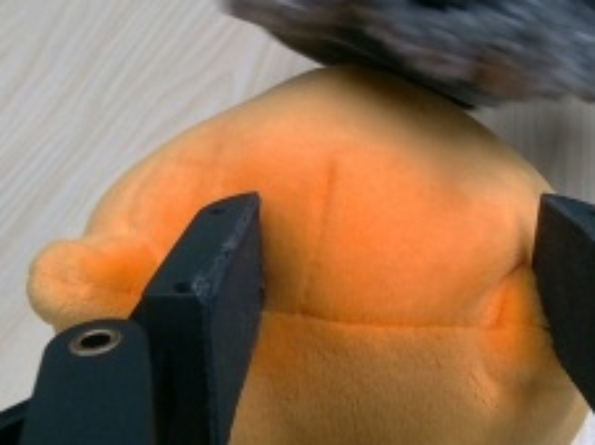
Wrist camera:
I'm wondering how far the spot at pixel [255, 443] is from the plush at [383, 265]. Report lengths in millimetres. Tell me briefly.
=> Somewhere around 35 millimeters.
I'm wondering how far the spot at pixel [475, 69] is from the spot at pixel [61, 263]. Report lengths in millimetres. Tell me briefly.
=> Somewhere around 85 millimeters.
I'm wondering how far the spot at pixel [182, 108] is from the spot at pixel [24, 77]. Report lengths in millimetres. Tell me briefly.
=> Somewhere around 98 millimeters.
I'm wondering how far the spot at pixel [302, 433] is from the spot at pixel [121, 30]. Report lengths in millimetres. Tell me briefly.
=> Somewhere around 319 millimeters.
